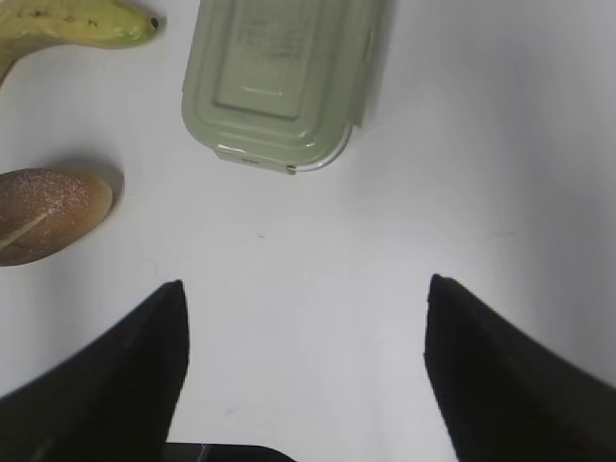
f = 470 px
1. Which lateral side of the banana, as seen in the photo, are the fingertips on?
right
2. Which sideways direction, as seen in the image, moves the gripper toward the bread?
left
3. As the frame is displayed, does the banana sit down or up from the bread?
up
